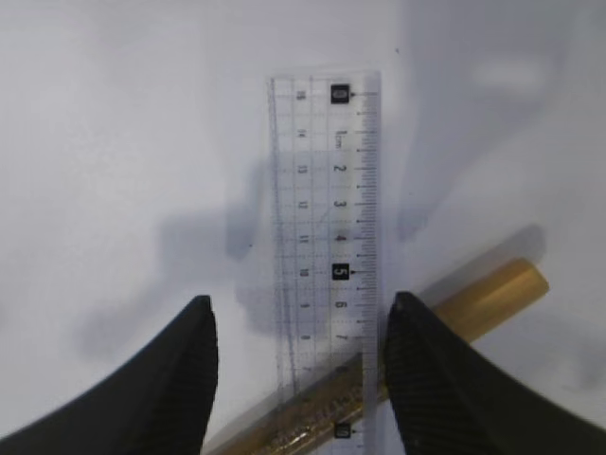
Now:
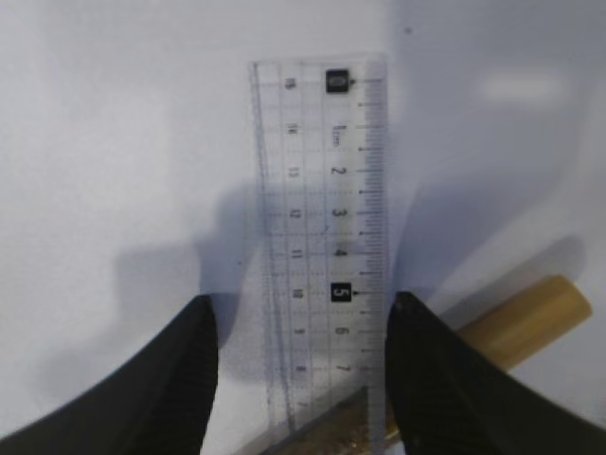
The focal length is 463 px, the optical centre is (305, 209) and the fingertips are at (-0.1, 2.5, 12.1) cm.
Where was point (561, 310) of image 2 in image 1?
[523, 288]
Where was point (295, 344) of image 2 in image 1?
[301, 317]
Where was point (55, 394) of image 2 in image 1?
[89, 362]
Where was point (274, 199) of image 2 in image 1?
[285, 193]
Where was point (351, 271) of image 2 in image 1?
[349, 254]
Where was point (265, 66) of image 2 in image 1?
[280, 81]
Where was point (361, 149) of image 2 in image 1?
[358, 150]
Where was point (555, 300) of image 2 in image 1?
[518, 278]
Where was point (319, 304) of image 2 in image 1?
[322, 282]
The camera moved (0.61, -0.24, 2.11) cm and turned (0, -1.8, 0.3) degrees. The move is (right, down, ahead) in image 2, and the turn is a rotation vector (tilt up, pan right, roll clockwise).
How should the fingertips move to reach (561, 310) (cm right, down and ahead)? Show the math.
Same point in image 1: (523, 288)
Lens distortion: small
With the camera's turn undone = (523, 288) rotated by (0, 1.8, -0.3) degrees = (541, 288)
Shift in y = 288 - 310 = -22 px
Pixels from centre = 288 - 209 = 79 px
Depth = (focal length · move down - pixels from centre · move ahead) / shift = (463 · (-0.24) - 79 · 2.11) / (-22) = (-111.12 - 166.69) / (-22) = -277.81 / (-22) = 12.6 cm
Right of the camera = (x - centre x) · depth / focal length = (561 - 305) · 12.6 / 463 = 7.0 cm
Down from the camera = (y - centre y) · depth / focal length = (310 - 209) · 12.6 / 463 = 2.7 cm
From the fingertips = (right, down, depth) - fingertips = (7.0, 2.7, 12.6) - (-0.1, 2.5, 12.1) = (7.1, 0.2, 0.5) cm
Between the fingers? no
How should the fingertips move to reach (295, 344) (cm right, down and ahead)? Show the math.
Same point in image 1: (301, 317)
Lens distortion: small
With the camera's turn undone = (301, 317) rotated by (0, 1.8, -0.3) degrees = (316, 317)
Shift in y = 317 - 344 = -27 px
Pixels from centre = 317 - 209 = 108 px
Depth = (focal length · move down - pixels from centre · move ahead) / shift = (463 · (-0.24) - 108 · 2.11) / (-27) = (-111.12 - 227.88) / (-27) = -339 / (-27) = 12.6 cm
Right of the camera = (x - centre x) · depth / focal length = (295 - 305) · 12.6 / 463 = -0.3 cm
Down from the camera = (y - centre y) · depth / focal length = (344 - 209) · 12.6 / 463 = 3.7 cm
From the fingertips = (right, down, depth) - fingertips = (-0.3, 3.7, 12.6) - (-0.1, 2.5, 12.1) = (-0.2, 1.2, 0.5) cm
Between the fingers? maybe
